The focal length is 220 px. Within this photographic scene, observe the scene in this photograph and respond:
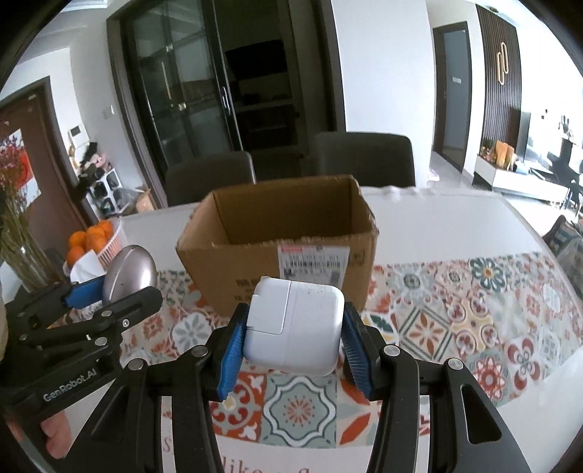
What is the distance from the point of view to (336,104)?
1100mm

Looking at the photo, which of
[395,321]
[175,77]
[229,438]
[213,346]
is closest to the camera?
[213,346]

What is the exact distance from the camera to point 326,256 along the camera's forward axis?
234mm

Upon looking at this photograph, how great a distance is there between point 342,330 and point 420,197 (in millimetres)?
574

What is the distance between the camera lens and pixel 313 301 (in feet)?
0.328

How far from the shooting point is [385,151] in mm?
686

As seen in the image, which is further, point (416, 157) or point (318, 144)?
point (416, 157)

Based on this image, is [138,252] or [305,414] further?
[305,414]

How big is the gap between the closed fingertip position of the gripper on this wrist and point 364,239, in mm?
121

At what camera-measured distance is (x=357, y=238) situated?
0.707ft

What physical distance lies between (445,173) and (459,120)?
46.12 inches

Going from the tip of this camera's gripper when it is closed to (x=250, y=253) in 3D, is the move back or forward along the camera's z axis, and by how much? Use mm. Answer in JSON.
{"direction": "forward", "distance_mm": 106}

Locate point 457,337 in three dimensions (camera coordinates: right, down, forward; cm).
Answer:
(24.3, 13.1, 25.3)

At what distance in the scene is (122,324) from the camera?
0.096m

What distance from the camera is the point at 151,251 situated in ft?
1.696

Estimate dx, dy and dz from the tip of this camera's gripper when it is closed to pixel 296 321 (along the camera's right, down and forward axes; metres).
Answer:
(0.000, -0.005, -0.033)

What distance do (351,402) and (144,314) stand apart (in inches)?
9.71

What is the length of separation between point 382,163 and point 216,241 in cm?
62.4

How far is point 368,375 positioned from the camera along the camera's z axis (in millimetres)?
63

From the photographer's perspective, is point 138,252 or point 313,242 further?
point 313,242

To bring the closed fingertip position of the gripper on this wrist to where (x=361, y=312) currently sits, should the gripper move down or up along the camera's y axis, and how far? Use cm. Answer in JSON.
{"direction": "down", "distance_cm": 5.7}

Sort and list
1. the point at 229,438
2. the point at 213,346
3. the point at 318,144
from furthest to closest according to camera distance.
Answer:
the point at 318,144 > the point at 229,438 > the point at 213,346

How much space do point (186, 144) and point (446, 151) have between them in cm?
361.9

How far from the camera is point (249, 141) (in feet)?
8.219

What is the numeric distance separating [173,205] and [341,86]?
109.2cm

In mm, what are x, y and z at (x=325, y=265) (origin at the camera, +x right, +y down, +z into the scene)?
(34, 16, 243)

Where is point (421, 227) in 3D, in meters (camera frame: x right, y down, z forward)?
(0.284, -0.052, 0.447)
